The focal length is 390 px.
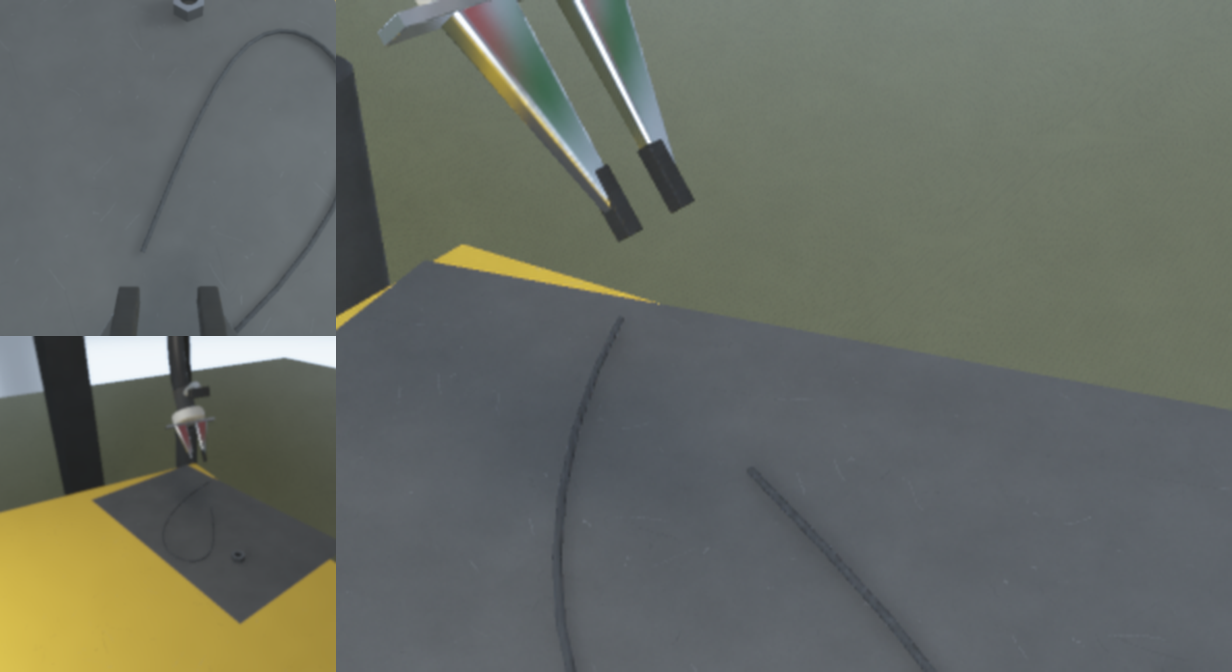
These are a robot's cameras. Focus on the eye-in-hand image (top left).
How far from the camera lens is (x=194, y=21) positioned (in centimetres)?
34.0

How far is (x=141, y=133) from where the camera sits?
30.8 cm

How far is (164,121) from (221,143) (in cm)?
4.9

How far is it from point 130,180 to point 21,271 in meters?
0.10

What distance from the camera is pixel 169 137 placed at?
0.31 meters

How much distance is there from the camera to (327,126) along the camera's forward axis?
1.005 feet

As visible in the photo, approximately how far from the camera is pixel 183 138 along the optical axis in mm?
306

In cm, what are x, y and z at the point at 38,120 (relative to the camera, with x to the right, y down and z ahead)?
(-10.5, -3.8, 31.4)

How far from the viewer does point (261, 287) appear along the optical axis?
0.887 ft

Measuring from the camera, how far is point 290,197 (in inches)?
11.40

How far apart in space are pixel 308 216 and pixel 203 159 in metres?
0.09

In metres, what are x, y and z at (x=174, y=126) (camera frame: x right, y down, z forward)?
(0.005, -0.033, 0.310)

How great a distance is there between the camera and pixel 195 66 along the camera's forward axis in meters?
0.33

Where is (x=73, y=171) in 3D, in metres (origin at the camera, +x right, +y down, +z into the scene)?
(-0.073, 0.003, 0.300)

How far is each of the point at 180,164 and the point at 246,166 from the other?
0.05 meters

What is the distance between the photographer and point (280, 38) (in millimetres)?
332
